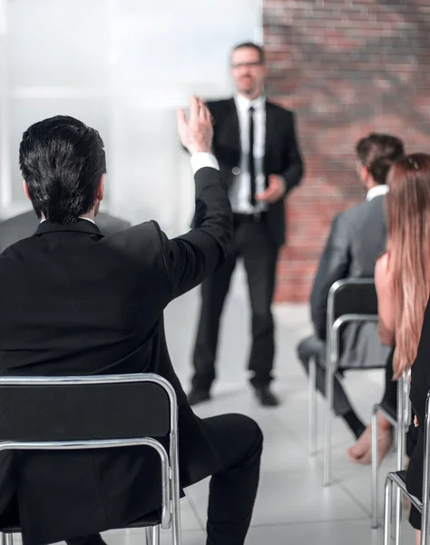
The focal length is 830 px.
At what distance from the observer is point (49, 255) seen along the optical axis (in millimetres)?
1452

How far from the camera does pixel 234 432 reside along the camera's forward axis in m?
1.79

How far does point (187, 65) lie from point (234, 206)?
2416 millimetres

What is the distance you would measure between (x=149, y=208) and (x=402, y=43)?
215 cm

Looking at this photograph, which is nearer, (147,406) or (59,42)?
(147,406)

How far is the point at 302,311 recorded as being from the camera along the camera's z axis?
5848 millimetres

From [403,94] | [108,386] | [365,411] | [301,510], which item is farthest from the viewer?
[403,94]

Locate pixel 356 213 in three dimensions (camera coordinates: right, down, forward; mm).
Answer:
(468, -194, 2750)

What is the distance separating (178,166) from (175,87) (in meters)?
0.56

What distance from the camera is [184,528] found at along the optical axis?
2375mm

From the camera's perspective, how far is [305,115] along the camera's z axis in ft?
19.3

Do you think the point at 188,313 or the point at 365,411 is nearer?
the point at 365,411

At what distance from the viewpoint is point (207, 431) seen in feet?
5.70

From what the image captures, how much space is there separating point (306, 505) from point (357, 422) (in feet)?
1.70

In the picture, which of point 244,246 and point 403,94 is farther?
point 403,94

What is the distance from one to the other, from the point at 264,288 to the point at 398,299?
154cm

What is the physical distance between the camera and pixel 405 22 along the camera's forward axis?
5.87 metres

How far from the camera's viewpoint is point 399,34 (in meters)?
5.87

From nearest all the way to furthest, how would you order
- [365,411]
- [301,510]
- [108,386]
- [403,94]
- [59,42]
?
[108,386]
[301,510]
[365,411]
[59,42]
[403,94]

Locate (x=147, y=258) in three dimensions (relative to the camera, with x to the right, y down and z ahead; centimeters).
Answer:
(-12, -3, 150)

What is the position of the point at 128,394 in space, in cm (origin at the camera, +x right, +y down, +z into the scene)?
(-15, 21, 146)

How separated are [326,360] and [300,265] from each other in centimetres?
315

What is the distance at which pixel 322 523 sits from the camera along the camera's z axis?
7.89 feet
